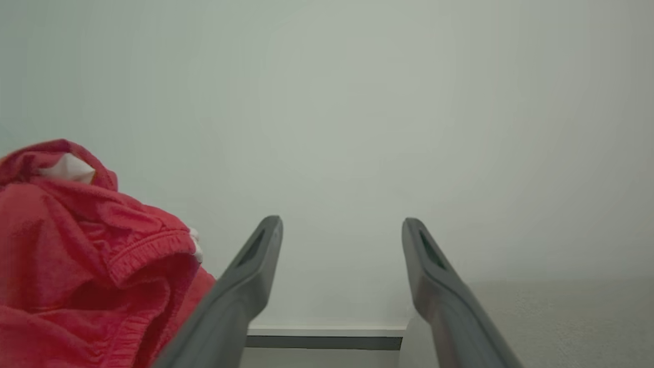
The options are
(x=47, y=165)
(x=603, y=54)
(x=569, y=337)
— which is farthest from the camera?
(x=603, y=54)

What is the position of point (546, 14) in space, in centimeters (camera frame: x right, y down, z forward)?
(42.8, -33.2, 57.9)

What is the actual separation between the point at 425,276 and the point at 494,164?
67.0 cm

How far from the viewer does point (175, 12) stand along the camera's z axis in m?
0.66

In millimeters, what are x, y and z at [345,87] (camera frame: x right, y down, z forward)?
(39, -202, 658)

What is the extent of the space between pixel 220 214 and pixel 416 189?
1.542 feet

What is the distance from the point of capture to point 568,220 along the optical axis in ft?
2.16

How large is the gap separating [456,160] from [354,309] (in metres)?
0.45

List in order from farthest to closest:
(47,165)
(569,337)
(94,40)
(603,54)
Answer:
(94,40), (603,54), (569,337), (47,165)

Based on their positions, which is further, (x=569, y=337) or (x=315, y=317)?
(x=315, y=317)

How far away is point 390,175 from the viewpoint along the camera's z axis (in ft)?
2.25

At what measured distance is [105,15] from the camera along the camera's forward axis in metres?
0.68

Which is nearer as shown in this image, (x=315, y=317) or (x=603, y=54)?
(x=603, y=54)

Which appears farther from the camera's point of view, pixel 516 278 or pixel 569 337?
pixel 516 278

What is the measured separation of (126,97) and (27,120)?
276mm

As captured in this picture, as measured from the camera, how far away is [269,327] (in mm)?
804

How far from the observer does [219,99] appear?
69.3cm

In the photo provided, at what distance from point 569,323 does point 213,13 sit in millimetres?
800

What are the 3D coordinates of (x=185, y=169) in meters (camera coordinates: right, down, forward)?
(-0.330, -0.034, 0.736)

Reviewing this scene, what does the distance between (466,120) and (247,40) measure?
0.49 metres

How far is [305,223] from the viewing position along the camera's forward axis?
2.407 ft

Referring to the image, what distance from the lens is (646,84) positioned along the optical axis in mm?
577

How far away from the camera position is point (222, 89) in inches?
27.11
